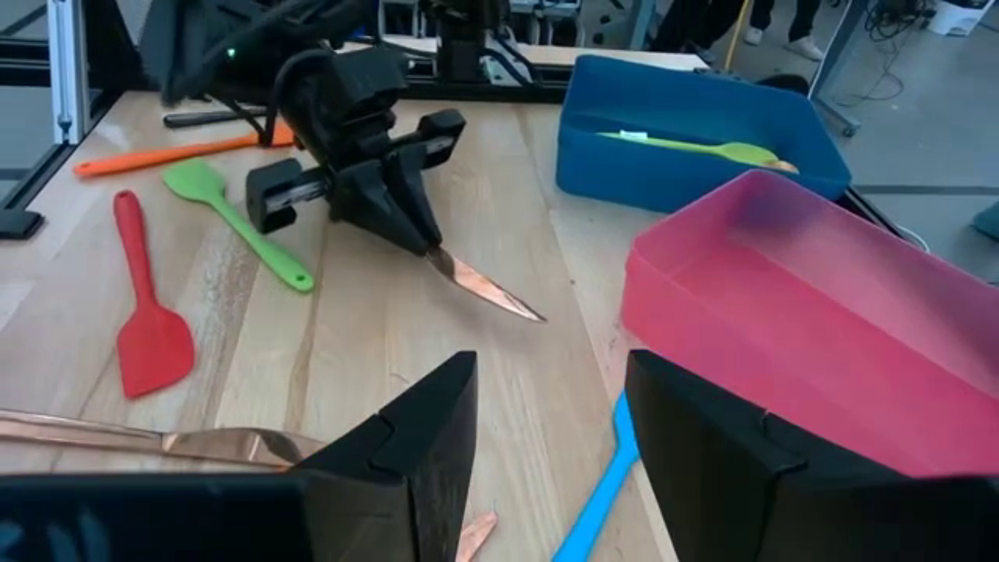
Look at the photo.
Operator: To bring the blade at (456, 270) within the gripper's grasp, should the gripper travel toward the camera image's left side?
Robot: yes
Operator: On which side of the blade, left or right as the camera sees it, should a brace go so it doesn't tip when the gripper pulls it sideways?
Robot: right
